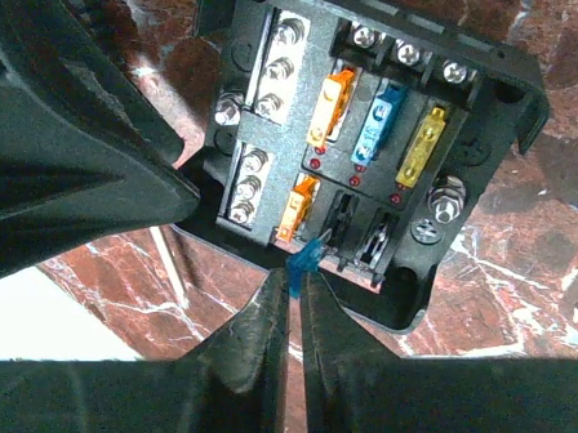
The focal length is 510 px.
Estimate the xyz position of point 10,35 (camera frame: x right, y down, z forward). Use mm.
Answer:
(-42, -27, 76)

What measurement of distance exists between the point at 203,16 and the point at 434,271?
0.10m

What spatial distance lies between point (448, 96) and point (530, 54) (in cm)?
2.8

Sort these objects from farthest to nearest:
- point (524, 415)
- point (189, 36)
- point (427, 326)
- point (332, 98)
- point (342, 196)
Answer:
point (427, 326)
point (189, 36)
point (342, 196)
point (332, 98)
point (524, 415)

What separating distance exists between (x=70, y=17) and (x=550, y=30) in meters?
0.12

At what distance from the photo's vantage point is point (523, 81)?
10.7 centimetres

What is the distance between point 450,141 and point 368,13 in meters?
0.04

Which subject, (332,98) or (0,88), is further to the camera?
(332,98)

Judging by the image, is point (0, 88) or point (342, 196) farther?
point (342, 196)

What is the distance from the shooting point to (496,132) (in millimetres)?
133

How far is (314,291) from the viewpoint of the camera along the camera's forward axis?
11.7 cm

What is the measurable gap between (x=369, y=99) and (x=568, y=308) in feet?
0.34

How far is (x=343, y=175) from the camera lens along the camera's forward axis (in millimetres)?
144

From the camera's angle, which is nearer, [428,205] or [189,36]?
[428,205]

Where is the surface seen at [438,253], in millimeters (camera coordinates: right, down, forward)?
(47, 12, 158)

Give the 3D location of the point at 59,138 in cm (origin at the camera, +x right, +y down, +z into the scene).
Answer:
(-4.9, -1.7, 10.9)

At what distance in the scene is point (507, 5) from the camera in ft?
0.42

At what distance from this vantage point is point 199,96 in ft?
0.58

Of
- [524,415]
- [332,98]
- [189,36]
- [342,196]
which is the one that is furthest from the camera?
[189,36]

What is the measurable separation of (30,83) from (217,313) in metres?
0.16

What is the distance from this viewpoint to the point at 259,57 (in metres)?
0.13

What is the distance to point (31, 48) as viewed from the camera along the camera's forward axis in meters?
0.09

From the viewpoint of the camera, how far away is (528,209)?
0.15 meters
